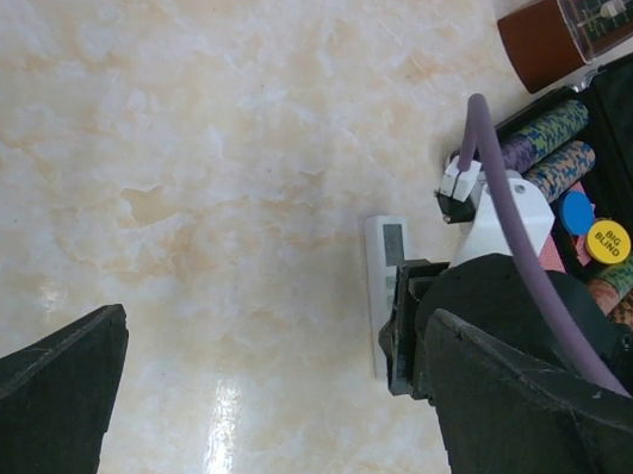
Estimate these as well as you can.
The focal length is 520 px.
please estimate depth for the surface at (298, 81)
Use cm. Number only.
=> 45.9
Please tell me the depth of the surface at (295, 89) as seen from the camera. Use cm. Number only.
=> 45.6
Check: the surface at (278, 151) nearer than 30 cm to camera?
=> nope
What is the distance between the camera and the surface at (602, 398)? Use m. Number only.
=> 0.099
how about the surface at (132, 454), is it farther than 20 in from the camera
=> nope
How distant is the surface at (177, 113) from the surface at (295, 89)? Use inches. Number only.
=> 4.4
